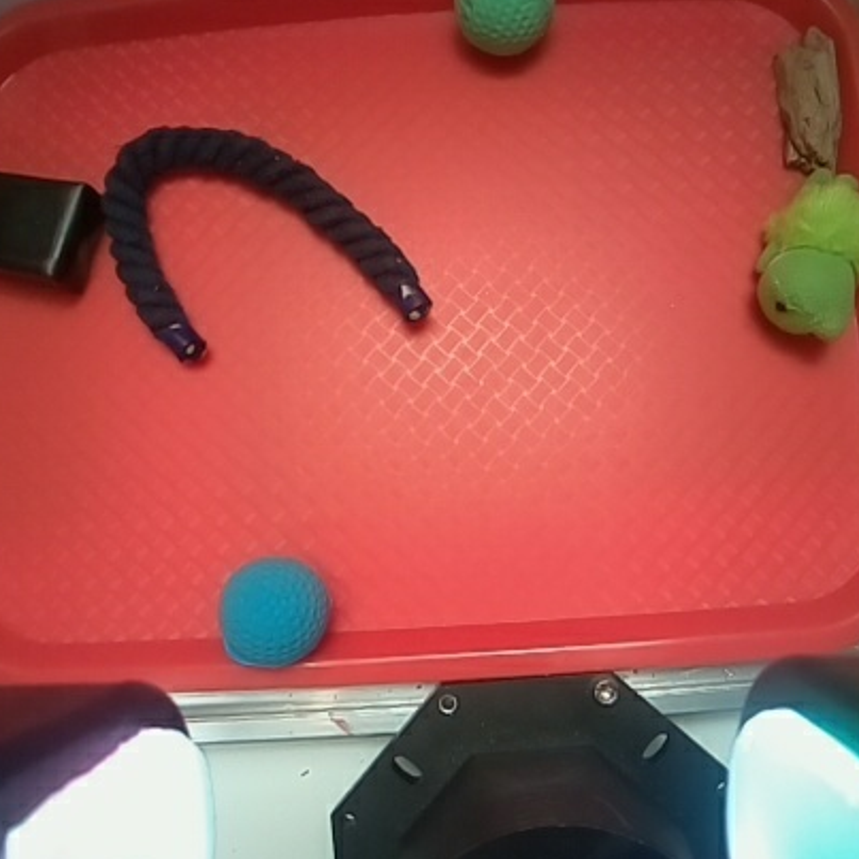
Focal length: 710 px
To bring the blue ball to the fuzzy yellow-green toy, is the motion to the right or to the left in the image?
Right.
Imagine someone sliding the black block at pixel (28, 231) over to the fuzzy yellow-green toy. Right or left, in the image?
Right.
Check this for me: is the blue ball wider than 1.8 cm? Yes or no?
Yes.
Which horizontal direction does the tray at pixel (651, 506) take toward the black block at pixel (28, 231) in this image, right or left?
Left.
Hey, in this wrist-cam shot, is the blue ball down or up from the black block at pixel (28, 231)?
Down.
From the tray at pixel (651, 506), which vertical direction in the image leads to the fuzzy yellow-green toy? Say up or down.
Up.
